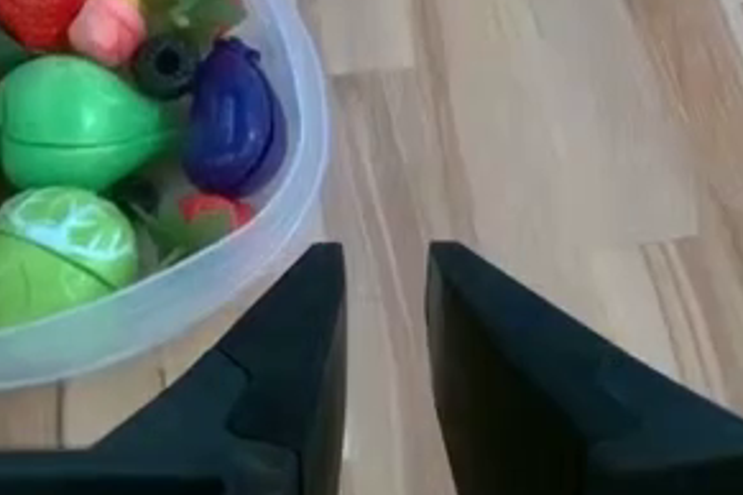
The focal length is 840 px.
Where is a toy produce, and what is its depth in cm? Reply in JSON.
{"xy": [77, 133], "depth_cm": 27.1}
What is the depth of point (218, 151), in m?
0.276
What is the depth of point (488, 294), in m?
0.088
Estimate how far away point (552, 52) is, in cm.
32.5
